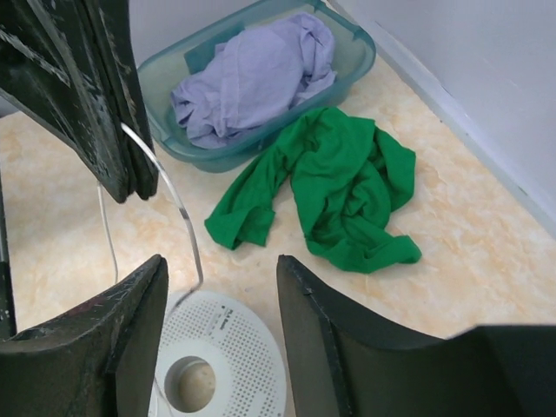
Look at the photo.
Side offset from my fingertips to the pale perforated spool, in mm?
left 18 millimeters

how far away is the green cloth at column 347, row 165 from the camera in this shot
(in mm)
around 505 millimeters

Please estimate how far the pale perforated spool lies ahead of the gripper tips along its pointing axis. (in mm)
around 86 millimeters

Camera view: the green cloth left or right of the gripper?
right

